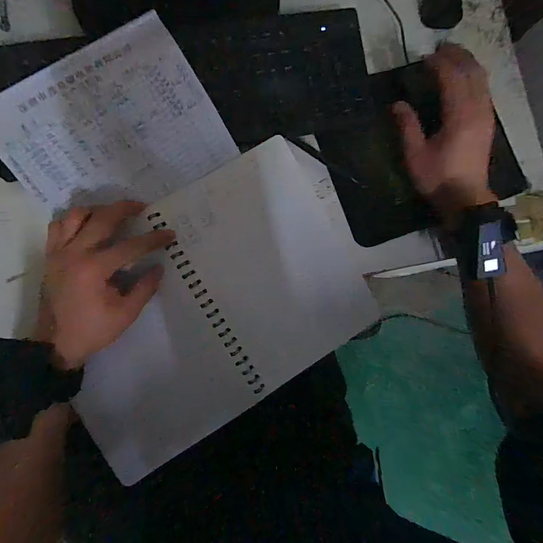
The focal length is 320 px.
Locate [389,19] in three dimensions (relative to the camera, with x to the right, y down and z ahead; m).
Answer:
(0.153, -0.327, 0.429)

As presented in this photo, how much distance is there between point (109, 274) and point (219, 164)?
17.0 centimetres

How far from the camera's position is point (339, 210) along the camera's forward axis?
1.297 ft

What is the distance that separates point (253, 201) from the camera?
37.3cm

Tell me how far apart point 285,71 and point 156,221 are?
230 mm

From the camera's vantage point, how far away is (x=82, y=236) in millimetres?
298

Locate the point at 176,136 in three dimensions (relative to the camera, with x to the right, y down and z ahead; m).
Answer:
(-0.106, -0.149, 0.354)

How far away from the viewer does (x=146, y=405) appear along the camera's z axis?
347 mm

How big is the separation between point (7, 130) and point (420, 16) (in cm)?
52.7

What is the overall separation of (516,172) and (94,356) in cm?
56.8

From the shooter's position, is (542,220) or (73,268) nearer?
(73,268)

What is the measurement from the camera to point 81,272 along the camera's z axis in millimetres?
290

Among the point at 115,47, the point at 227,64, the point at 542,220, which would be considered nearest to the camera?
the point at 115,47

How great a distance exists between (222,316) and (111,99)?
0.257 m

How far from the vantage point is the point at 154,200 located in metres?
0.351

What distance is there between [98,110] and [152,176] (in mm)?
82

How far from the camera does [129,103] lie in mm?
336

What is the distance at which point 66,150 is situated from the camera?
13.11 inches

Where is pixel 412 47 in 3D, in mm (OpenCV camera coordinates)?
(188, -298, 441)

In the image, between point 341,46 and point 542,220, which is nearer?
point 341,46

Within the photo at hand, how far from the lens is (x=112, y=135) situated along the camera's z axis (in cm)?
33.9

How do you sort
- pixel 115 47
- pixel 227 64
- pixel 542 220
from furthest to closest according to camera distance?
1. pixel 542 220
2. pixel 227 64
3. pixel 115 47

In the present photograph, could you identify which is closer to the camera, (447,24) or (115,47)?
(115,47)
